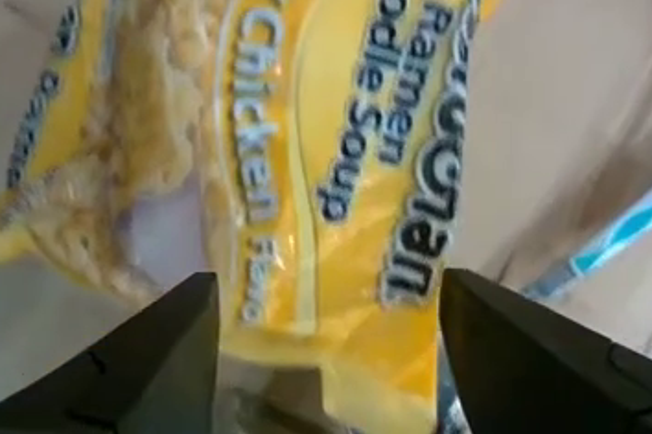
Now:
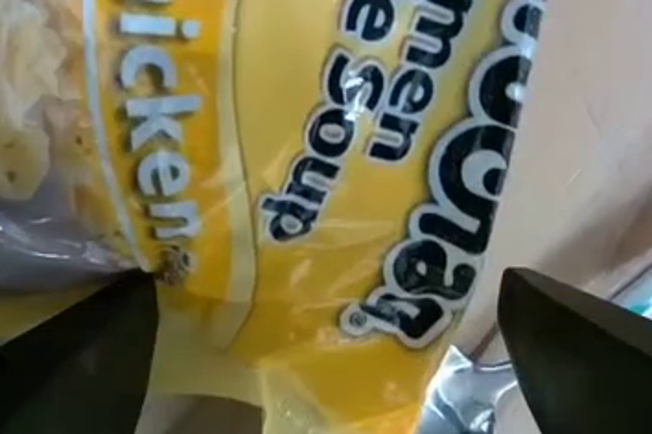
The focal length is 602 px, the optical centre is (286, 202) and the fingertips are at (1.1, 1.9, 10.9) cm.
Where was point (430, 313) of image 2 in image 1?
[425, 272]
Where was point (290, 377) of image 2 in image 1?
[340, 342]
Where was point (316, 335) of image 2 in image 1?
[359, 296]
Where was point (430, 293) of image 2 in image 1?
[422, 253]
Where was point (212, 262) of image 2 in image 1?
[287, 234]
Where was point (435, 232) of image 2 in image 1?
[423, 209]
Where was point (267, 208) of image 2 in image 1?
[319, 195]
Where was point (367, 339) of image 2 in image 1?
[391, 302]
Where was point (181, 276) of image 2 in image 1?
[268, 245]
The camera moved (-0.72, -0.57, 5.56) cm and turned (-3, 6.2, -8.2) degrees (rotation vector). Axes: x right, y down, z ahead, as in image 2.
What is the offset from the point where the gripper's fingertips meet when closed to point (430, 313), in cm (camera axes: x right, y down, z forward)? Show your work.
In image 1: (425, 272)
Lens distortion: small
With the camera's turn undone = (425, 272) rotated by (3, -6.2, 8.2) degrees = (349, 253)
Parallax in x = 349 − 430 = -81 px
Pixels from centre = 349 − 286 = 63 px
Depth = (focal length × move right − pixels from centre × move ahead) / parallax = (602 × (-0.72) − 63 × 5.56) / (-81) = (-433.44 − 350.28) / (-81) = -783.72 / (-81) = 9.7 cm
Right of the camera = (x − centre x) × depth / focal length = (430 − 286) × 9.7 / 602 = 2.3 cm
Down from the camera = (y − centre y) × depth / focal length = (313 − 202) × 9.7 / 602 = 1.8 cm
Offset = (right, down, depth) − fingertips = (2.3, 1.8, 9.7) − (1.1, 1.9, 10.9) = (1.2, -0.1, -1.2) cm
Between the fingers? yes
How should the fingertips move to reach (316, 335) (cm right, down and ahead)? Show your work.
In image 1: (359, 296)
Lens distortion: small
With the camera's turn undone = (359, 296) rotated by (3, -6.2, 8.2) degrees = (282, 268)
Parallax in y = 268 − 335 = -67 px
Pixels from centre = 268 − 202 = 66 px
Depth = (focal length × move down − pixels from centre × move ahead) / parallax = (602 × (-0.57) − 66 × 5.56) / (-67) = (-343.14 − 366.96) / (-67) = -710.1 / (-67) = 10.6 cm
Right of the camera = (x − centre x) × depth / focal length = (316 − 286) × 10.6 / 602 = 0.5 cm
Down from the camera = (y − centre y) × depth / focal length = (335 − 202) × 10.6 / 602 = 2.3 cm
Offset = (right, down, depth) − fingertips = (0.5, 2.3, 10.6) − (1.1, 1.9, 10.9) = (-0.6, 0.4, -0.3) cm
Between the fingers? yes
